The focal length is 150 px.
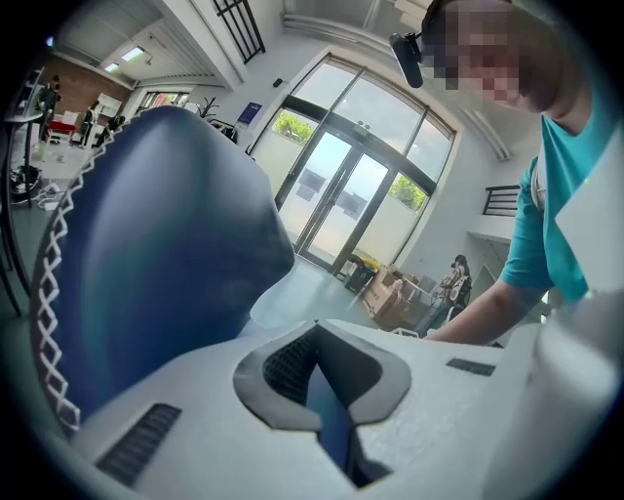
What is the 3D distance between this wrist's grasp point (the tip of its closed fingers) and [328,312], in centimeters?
174.9

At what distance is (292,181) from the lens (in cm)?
262.9

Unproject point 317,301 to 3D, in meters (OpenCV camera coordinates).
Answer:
(0.047, 0.684, 1.807)

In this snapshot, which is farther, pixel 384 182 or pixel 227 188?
pixel 384 182

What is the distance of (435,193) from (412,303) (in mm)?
2251

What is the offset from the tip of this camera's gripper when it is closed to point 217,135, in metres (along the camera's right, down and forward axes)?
(-0.112, -0.176, 0.011)

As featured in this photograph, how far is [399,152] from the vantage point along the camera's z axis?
243.5 centimetres

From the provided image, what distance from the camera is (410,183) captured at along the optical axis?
259.7 centimetres

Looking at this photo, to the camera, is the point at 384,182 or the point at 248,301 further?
the point at 384,182

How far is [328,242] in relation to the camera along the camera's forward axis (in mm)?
2865

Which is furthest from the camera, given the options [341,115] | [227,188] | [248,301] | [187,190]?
[341,115]

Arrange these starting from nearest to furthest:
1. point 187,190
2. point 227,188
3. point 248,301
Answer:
point 187,190
point 227,188
point 248,301

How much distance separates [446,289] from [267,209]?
3126mm

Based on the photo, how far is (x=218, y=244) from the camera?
16.1 centimetres

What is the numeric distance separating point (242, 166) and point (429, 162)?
3.909 metres

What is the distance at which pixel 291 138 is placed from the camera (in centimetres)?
251.0

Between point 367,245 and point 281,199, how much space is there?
1895 millimetres

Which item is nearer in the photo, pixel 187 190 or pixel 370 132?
pixel 187 190

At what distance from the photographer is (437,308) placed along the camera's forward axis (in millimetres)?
2127

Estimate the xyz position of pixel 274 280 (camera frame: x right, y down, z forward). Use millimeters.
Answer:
(-107, 92, 391)

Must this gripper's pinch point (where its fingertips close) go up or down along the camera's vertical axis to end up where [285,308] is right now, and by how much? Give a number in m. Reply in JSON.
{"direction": "down", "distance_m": 0.556}

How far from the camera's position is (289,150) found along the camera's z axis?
255.7cm

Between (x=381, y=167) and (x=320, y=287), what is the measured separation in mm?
2538

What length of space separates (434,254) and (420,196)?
1.235 metres

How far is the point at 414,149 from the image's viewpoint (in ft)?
8.035

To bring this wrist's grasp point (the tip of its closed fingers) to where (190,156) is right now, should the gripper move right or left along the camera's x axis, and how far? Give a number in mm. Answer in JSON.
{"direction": "left", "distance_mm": 116}

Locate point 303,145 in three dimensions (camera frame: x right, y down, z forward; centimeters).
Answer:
(-19.2, -196.1, 253.3)
